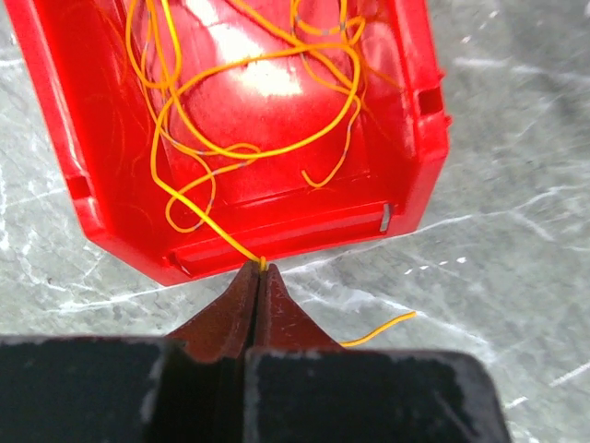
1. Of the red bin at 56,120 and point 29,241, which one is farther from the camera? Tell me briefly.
I think point 29,241.
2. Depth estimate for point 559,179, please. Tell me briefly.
It's roughly 21.1 cm from the lens.
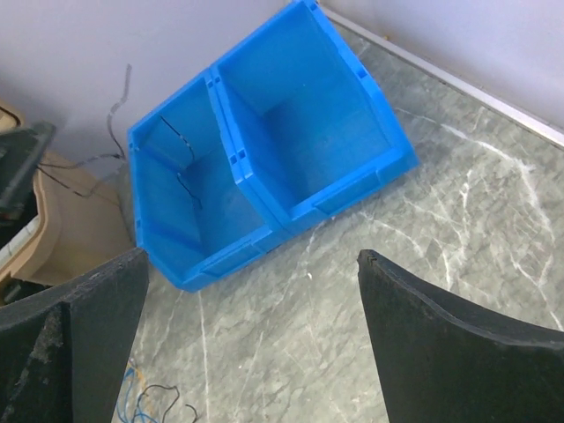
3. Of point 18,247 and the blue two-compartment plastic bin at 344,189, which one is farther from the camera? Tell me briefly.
I think point 18,247.
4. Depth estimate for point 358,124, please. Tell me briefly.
It's roughly 48.1 cm from the lens.
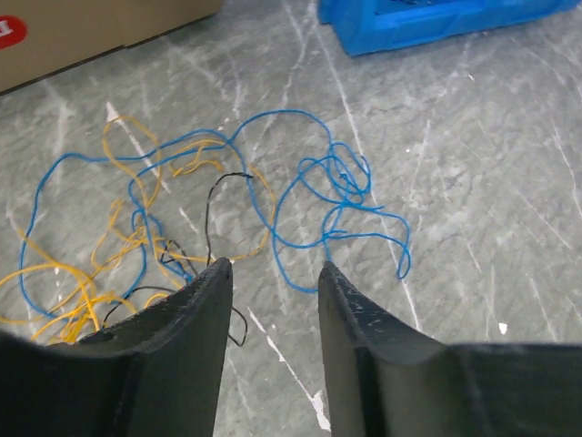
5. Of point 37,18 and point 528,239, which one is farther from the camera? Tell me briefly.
I think point 528,239.
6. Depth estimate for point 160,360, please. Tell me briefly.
It's roughly 6.6 cm from the lens.
